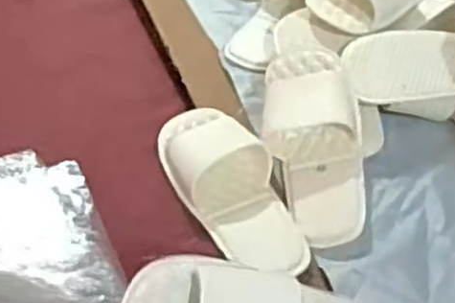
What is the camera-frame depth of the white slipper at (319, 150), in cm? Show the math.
Opposite edges: (303, 51), (323, 250)
Real size parallel to the image plane ≈ 21.5 cm
Size in pixels = √((323 - 303)² + (250 - 51)²) = 200 px
Focal length ≈ 710 px
Depth = focal length · real size / size in pixels = 710 · 21.5 / 200 = 76.3 cm
